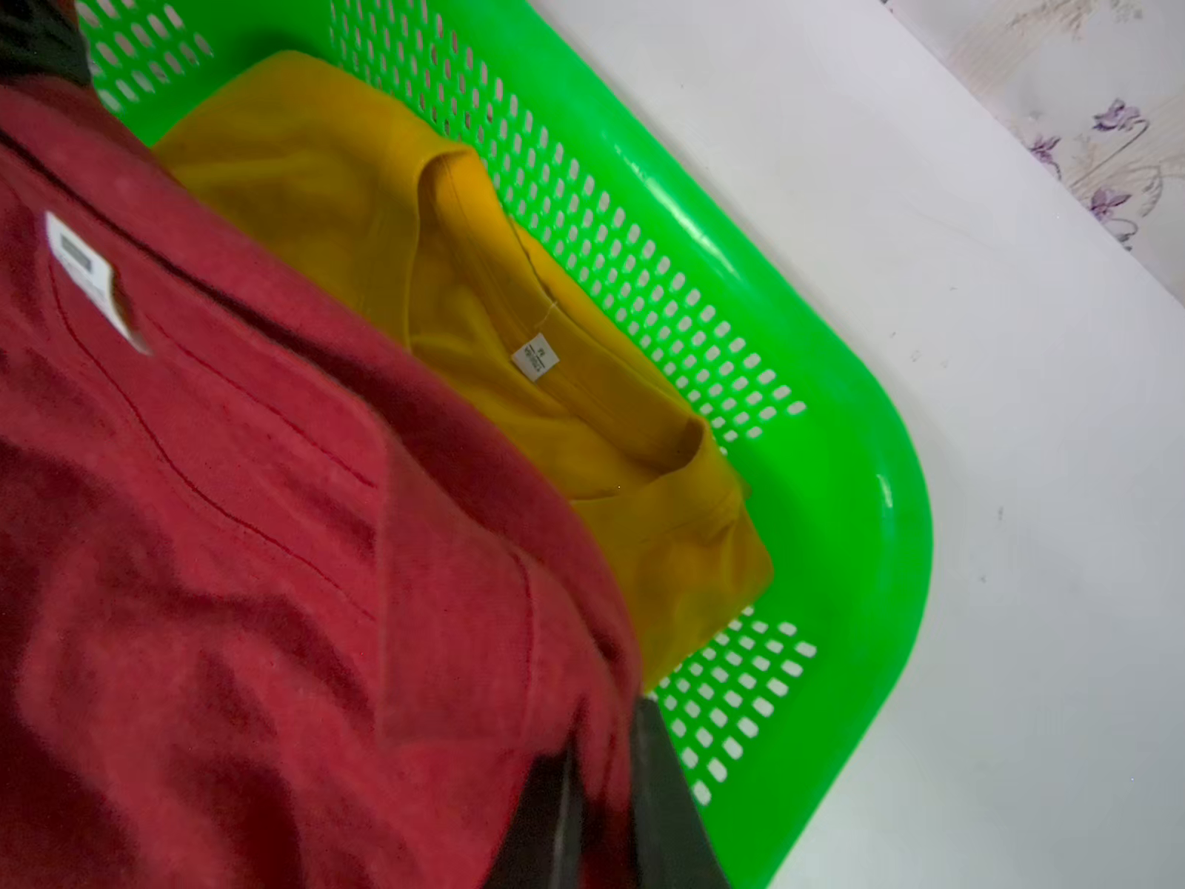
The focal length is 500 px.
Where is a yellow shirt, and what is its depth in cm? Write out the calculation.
Pixel: (572, 430)
Edges: (242, 74), (739, 612)
Apparent size = sqrt((739 - 242)^2 + (612 - 74)^2) = 732 px
True size: about 28.2 cm
Distance = focal length * true size / apparent size = 500 * 28.2 / 732 = 19.3 cm
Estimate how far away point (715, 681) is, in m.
0.170
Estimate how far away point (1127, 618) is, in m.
0.281
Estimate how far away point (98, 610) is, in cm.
13.4
